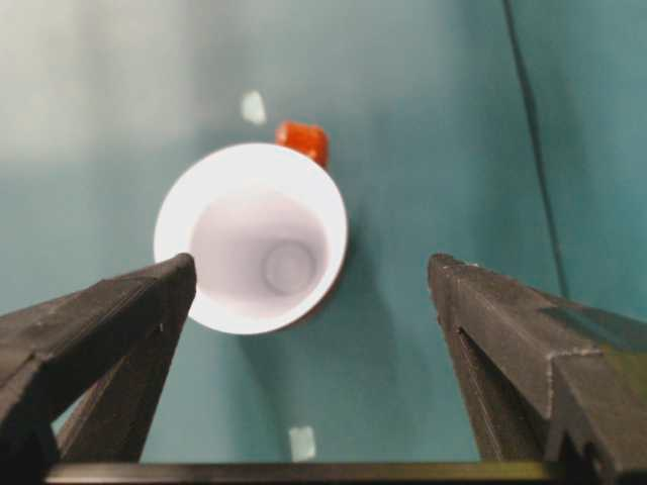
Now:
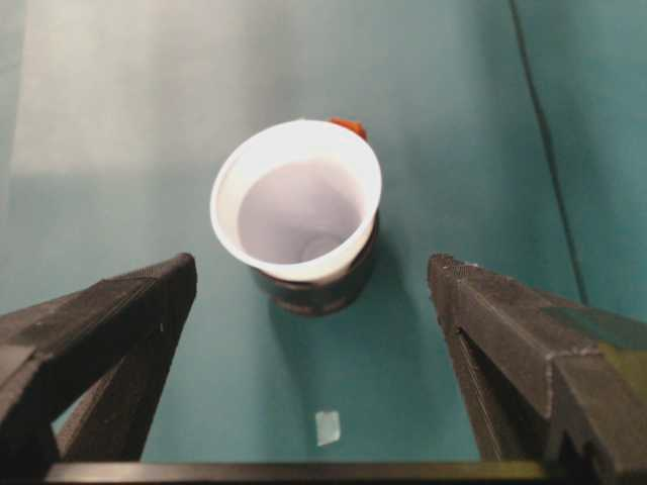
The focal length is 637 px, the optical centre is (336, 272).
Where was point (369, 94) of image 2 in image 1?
[329, 62]
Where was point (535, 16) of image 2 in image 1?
out of view
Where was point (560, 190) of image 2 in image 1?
[540, 171]
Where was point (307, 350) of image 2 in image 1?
[277, 363]
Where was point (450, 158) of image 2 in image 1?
[421, 137]
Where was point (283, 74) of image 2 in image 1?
[229, 39]
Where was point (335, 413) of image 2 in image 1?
[309, 429]
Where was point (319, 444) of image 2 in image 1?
[296, 460]
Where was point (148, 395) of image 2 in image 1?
on the gripper
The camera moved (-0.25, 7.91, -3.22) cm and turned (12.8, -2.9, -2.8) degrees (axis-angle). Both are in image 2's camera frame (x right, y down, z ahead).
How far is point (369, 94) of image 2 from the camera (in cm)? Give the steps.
Same point in image 1: (329, 62)
Lens distortion: small
Corrected for the turn = (329, 62) rotated by (-12.8, 2.9, 2.8) degrees = (367, 212)
Disparity in y = 212 - 94 = 118 px
Pixels from centre = 212 - 272 = -60 px
Depth = (focal length × move down - pixels from centre × move ahead) / disparity = (637 × 7.91 - (-60) × (-3.22)) / 118 = (5038.67 - 193.2) / 118 = 4845.47 / 118 = 41.1 cm
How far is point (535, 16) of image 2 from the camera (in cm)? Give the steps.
Same point in image 1: out of view, so can't triangulate
Depth by eye ≈ 43.1 cm
